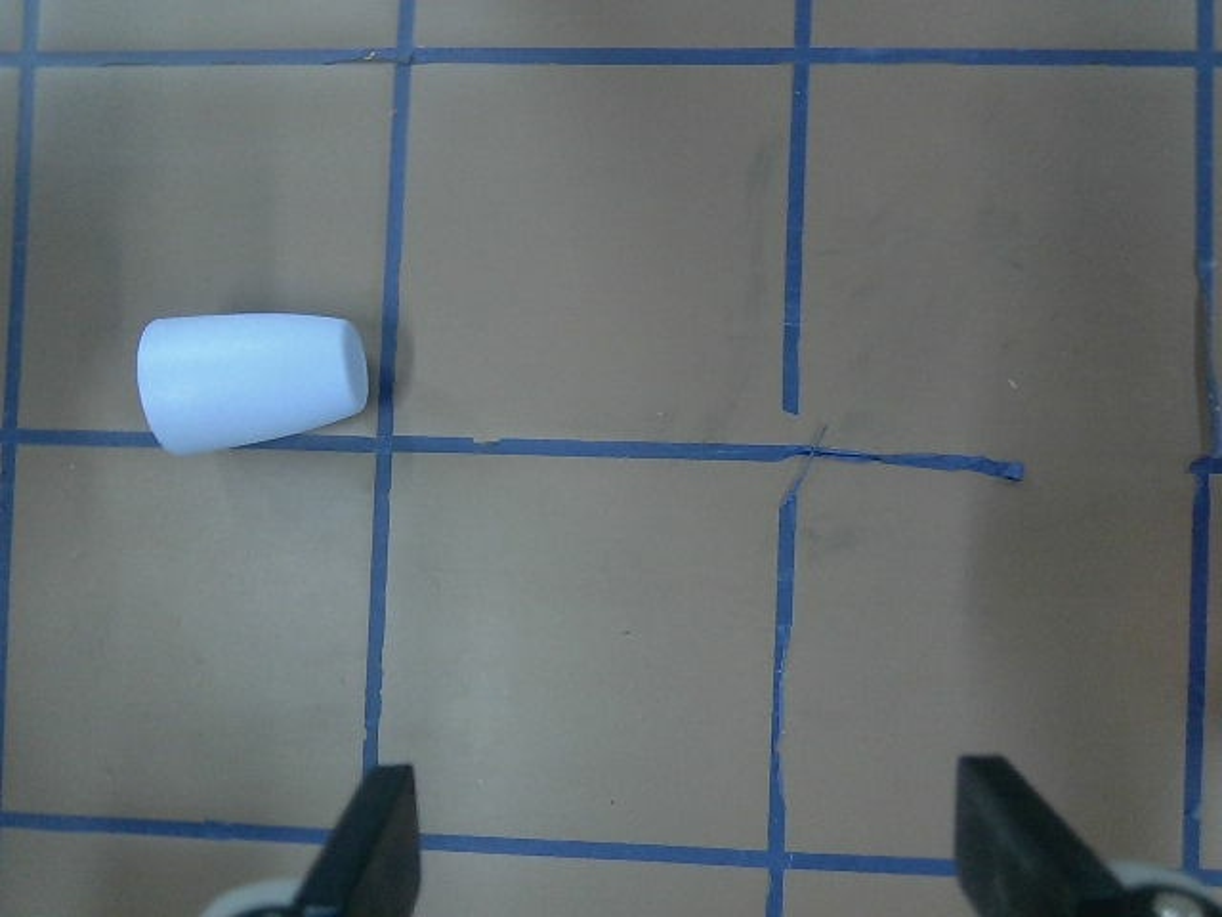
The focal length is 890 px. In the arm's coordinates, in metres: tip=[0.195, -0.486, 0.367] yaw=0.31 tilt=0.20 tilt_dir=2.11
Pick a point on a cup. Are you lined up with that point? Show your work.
Cup: at (226, 381)
Going straight down, the gripper lands at: (670, 612)
Offset right in the image ≈ -0.233 m
Offset up in the image ≈ 0.131 m
Image right, in the arm's axes = (cos(yaw), sin(yaw)) = (cos(0.31), sin(0.31)) = (0.952, 0.305)
Image up, in the arm's axes = (-sin(yaw), cos(yaw)) = (-0.305, 0.952)
Move = offset right × image right + offset up × image up = -0.233 × (0.952, 0.305) + 0.131 × (-0.305, 0.952) = (-0.262, 0.054) m
New position = tip + move = (0.195, -0.486) + (-0.262, 0.054) = (-0.067, -0.432) m
Length of the move = √((-0.262)² + 0.054²) = 0.268 m
Lined up (within 0.02 m)? 0.268 ≥ 0.02, so no
